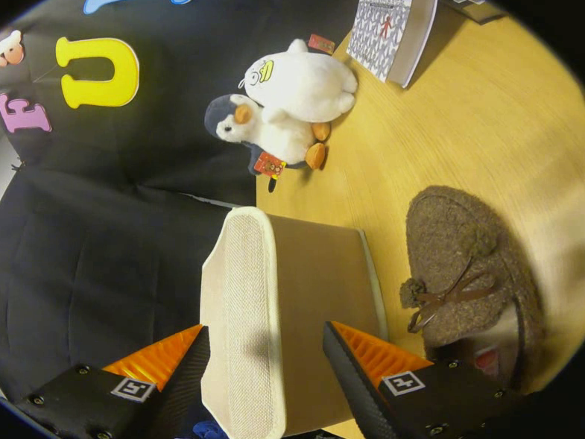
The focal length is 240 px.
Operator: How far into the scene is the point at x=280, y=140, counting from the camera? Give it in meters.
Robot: 0.398 m
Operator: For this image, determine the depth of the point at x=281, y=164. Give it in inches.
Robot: 16.8 in
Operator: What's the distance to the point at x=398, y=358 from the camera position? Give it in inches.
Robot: 3.6 in
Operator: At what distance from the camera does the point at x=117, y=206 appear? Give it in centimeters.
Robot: 88.2 cm
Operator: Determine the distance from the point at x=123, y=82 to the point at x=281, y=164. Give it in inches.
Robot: 20.6 in
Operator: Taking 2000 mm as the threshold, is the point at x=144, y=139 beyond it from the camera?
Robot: no
